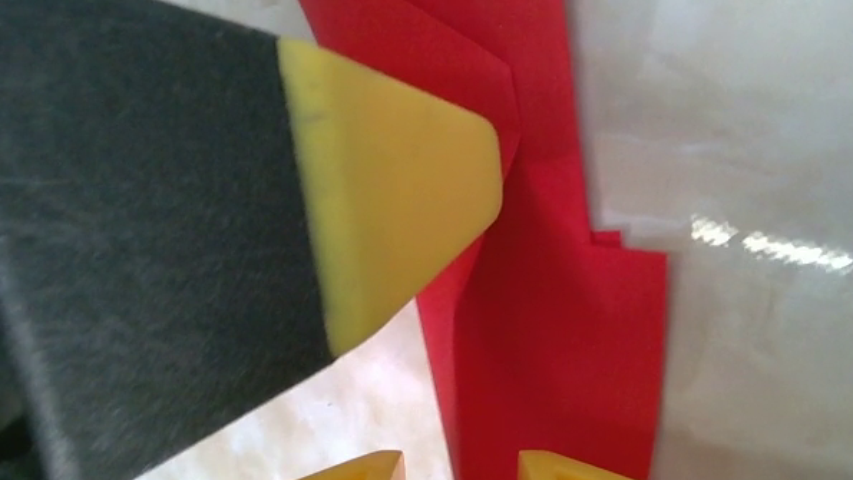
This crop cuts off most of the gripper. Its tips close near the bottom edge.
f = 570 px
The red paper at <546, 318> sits 3.4 centimeters from the gripper's fingertips.
